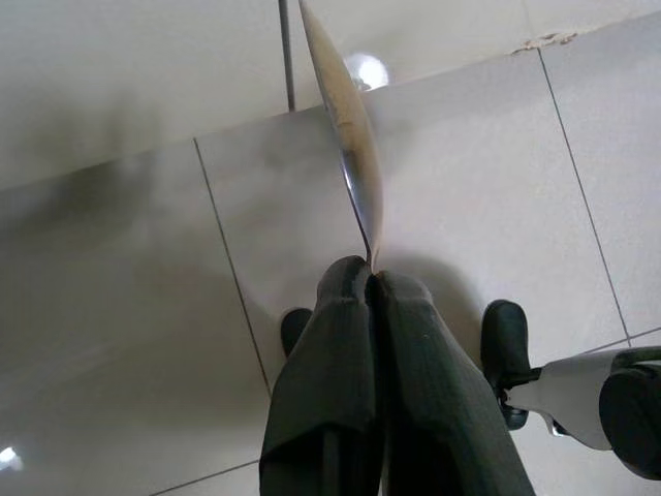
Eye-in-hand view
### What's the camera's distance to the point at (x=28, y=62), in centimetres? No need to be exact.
31

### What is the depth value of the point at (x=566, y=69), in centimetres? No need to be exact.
70

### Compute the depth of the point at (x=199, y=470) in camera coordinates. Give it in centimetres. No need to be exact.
65

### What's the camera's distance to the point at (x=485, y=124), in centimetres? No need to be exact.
69

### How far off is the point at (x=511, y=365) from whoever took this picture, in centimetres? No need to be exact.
64

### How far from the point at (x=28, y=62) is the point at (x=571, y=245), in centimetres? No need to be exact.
75

